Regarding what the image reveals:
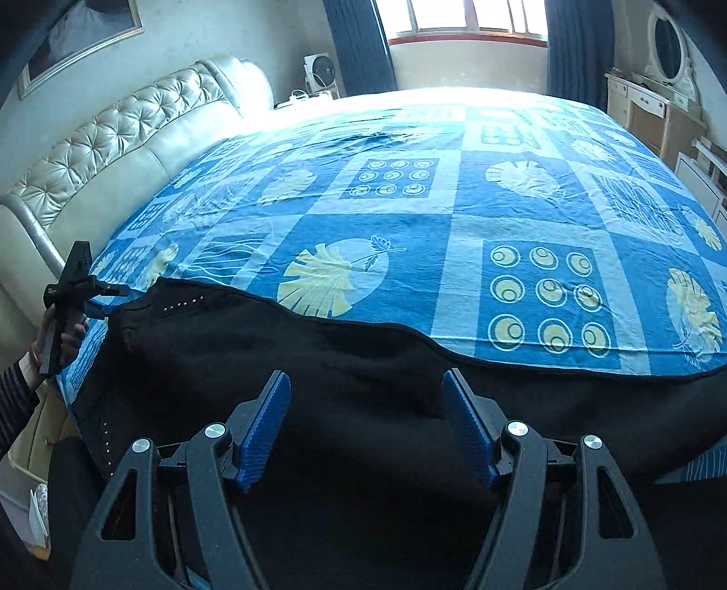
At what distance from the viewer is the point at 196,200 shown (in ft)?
2.11

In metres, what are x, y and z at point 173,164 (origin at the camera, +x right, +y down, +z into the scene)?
(-0.883, -0.638, 0.924)

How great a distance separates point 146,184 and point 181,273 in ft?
2.88

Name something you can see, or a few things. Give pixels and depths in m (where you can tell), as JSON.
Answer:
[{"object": "headboard", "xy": [113, 150]}, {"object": "blue patterned bedspread", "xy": [454, 218], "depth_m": 0.332}]

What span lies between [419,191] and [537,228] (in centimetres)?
18.5

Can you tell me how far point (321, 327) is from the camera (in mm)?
238

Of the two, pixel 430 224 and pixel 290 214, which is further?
pixel 290 214

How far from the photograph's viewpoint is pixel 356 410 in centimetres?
17.1

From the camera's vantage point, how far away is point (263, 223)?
1.407ft

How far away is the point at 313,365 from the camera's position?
19.8cm

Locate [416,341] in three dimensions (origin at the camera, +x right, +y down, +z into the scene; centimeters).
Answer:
(3.6, 2.7, 20.0)

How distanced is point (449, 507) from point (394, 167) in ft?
1.65

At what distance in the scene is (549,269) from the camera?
24.9cm

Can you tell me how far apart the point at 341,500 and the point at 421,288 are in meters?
0.20

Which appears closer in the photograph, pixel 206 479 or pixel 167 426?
pixel 206 479

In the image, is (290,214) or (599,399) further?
(290,214)

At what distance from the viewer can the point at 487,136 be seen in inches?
19.99

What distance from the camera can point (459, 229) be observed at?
31.6 cm
